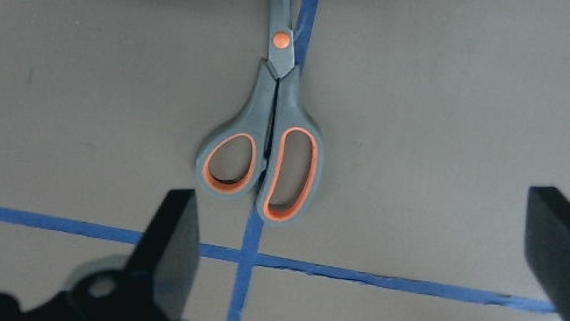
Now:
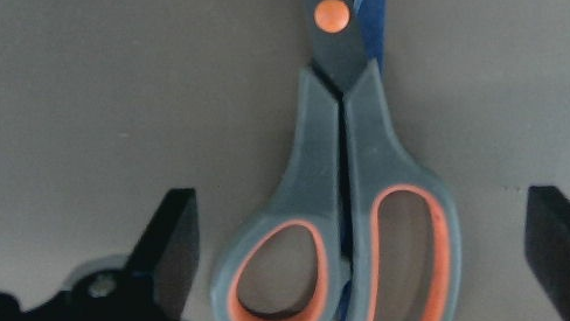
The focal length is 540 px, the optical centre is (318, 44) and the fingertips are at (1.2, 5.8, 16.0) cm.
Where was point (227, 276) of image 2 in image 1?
[205, 154]
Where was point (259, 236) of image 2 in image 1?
[224, 138]
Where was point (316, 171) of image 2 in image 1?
[259, 112]
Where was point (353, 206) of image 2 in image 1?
[274, 132]
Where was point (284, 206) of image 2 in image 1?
[240, 125]
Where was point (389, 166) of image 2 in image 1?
[294, 117]
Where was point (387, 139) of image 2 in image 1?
[296, 104]
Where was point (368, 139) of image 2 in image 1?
[287, 102]
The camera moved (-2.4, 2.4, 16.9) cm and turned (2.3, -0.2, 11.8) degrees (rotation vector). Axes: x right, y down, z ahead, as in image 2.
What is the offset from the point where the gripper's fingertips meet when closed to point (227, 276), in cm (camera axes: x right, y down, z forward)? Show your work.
In image 1: (205, 154)
Lens distortion: small
Corrected for the turn = (205, 154) rotated by (-2.3, 0.2, -11.8) degrees = (233, 197)
Shift in y = 197 − 276 = -79 px
Pixels from centre = 197 − 44 = 153 px
Depth = (focal length × move down − pixels from centre × move ahead) / shift = (540 × 2.4 − 153 × 16.9) / (-79) = (1296 − 2585.7) / (-79) = -1289.7 / (-79) = 16.3 cm
Right of the camera = (x − centre x) × depth / focal length = (227 − 318) × 16.3 / 540 = -2.7 cm
Down from the camera = (y − centre y) × depth / focal length = (276 − 44) × 16.3 / 540 = 7.0 cm
From the fingertips = (right, down, depth) − fingertips = (-2.7, 7.0, 16.3) − (1.2, 5.8, 16.0) = (-3.9, 1.2, 0.3) cm
Between the fingers? maybe
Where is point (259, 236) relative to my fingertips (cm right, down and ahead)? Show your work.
In image 1: (224, 138)
Lens distortion: small
Corrected for the turn = (224, 138) rotated by (-2.3, 0.2, -11.8) degrees = (249, 178)
Shift in y = 178 − 236 = -58 px
Pixels from centre = 178 − 44 = 134 px
Depth = (focal length × move down − pixels from centre × move ahead) / shift = (540 × 2.4 − 134 × 16.9) / (-58) = (1296 − 2264.6) / (-58) = -968.6 / (-58) = 16.7 cm
Right of the camera = (x − centre x) × depth / focal length = (259 − 318) × 16.7 / 540 = -1.8 cm
Down from the camera = (y − centre y) × depth / focal length = (236 − 44) × 16.7 / 540 = 5.9 cm
From the fingertips = (right, down, depth) − fingertips = (-1.8, 5.9, 16.7) − (1.2, 5.8, 16.0) = (-3.0, 0.1, 0.7) cm
Between the fingers? maybe
